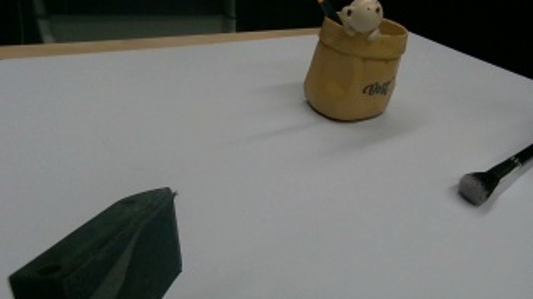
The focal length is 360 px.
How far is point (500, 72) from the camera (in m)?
0.547
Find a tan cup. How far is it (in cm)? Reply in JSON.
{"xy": [351, 77], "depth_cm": 30.1}
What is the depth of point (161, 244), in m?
0.078
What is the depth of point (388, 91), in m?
0.330
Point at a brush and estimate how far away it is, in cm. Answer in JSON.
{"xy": [478, 182], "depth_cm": 25.1}
